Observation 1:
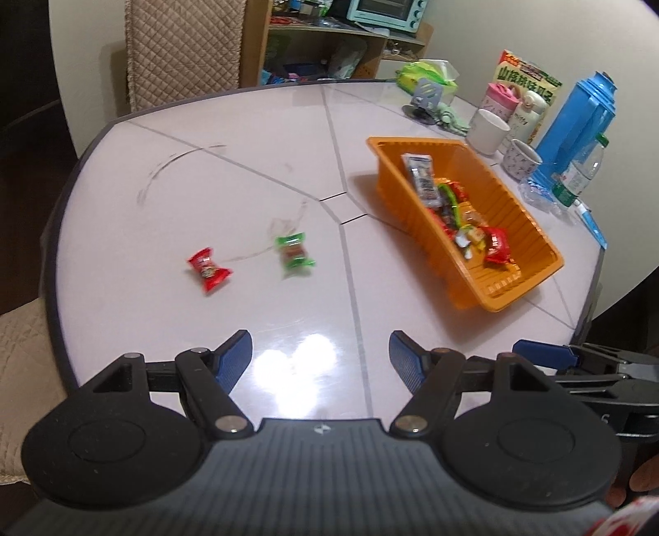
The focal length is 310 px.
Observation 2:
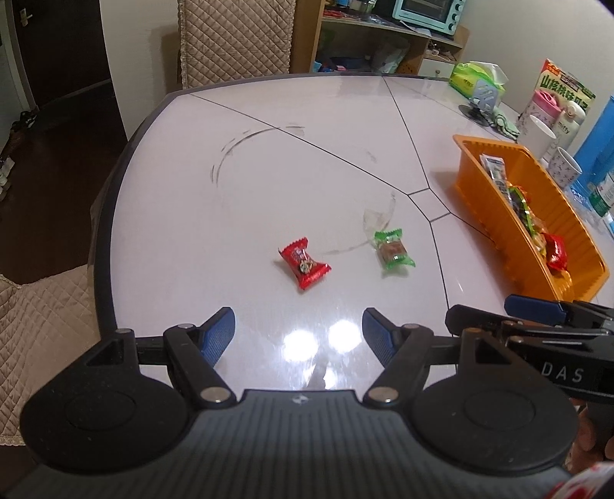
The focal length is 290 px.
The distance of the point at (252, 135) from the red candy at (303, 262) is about 215 millimeters.
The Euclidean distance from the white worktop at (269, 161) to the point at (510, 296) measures 298 millimeters.
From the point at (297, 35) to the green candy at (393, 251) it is 1017 millimeters.
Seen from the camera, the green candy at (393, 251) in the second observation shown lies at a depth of 264 millimeters.
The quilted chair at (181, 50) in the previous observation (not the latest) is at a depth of 812 millimeters.
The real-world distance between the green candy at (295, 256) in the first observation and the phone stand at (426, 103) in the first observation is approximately 513 millimeters.
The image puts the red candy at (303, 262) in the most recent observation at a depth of 240 millimeters.
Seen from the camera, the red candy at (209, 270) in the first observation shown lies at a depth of 283 millimeters.
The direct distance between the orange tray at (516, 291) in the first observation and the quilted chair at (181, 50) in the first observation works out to 1173 millimeters.
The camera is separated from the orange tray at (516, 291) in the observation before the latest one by 287 millimeters.
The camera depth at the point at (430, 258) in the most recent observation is 284 millimeters.
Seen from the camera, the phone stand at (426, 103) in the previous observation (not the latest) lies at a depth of 594 millimeters.
